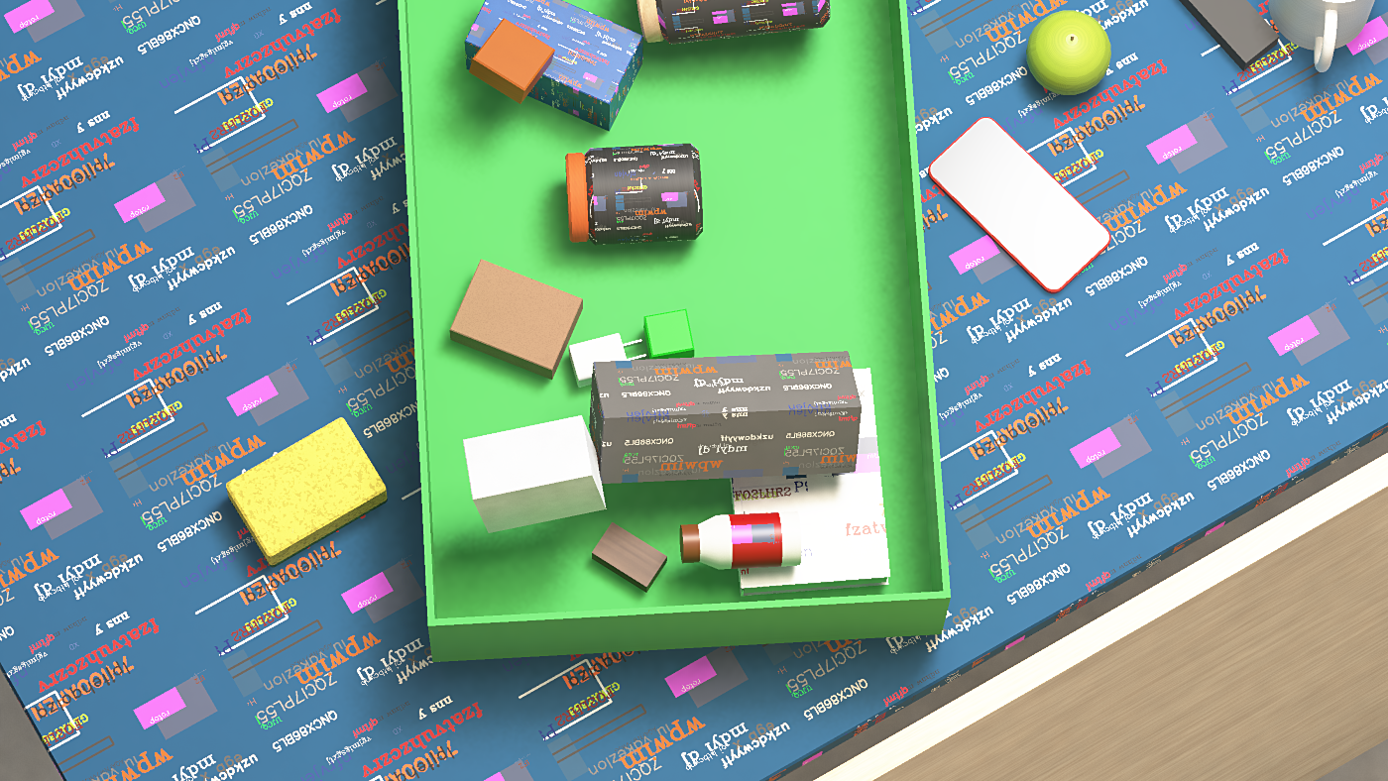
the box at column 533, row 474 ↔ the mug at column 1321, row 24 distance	0.75 m
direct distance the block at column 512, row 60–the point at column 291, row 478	0.37 m
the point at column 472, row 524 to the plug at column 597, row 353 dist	0.17 m
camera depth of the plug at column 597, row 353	4.44 m
